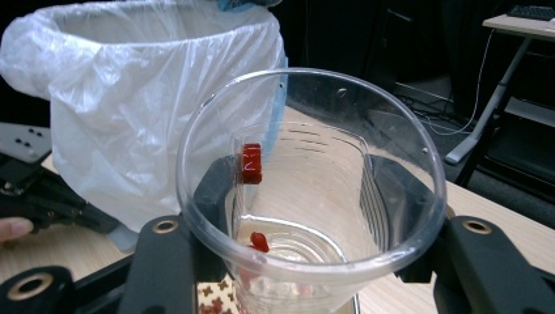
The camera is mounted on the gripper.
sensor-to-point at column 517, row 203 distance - 1.362 m.
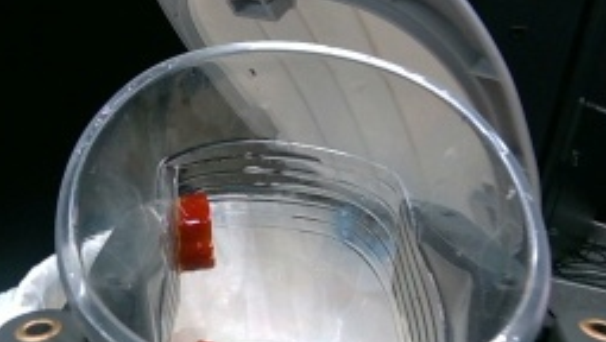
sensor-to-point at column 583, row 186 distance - 1.851 m.
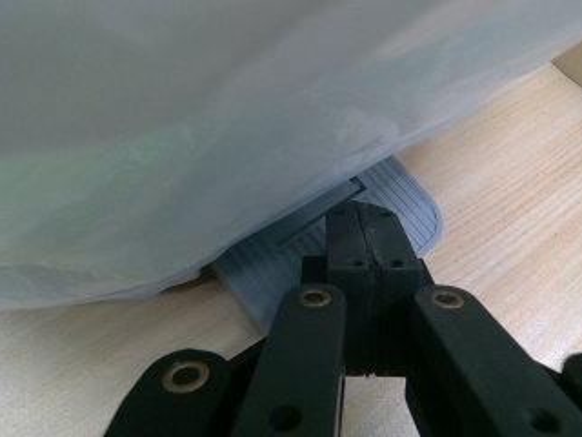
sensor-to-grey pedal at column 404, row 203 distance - 0.130 m.
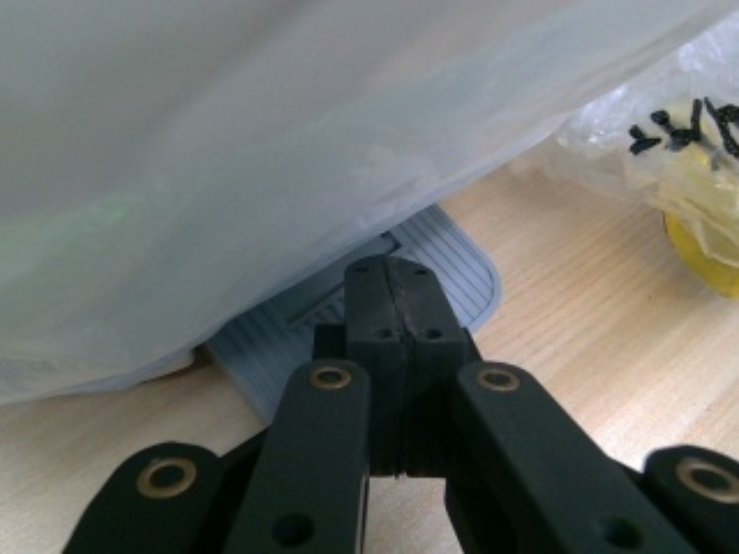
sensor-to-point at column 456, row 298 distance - 0.123 m.
